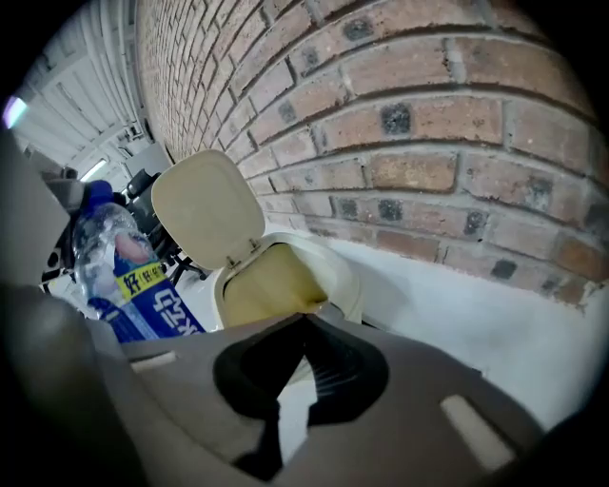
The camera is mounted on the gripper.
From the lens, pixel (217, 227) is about 0.275 m away.
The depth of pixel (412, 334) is 0.175 m.
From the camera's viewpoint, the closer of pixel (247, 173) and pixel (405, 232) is pixel (405, 232).
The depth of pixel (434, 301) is 0.178 m.
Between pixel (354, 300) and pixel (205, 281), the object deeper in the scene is pixel (205, 281).
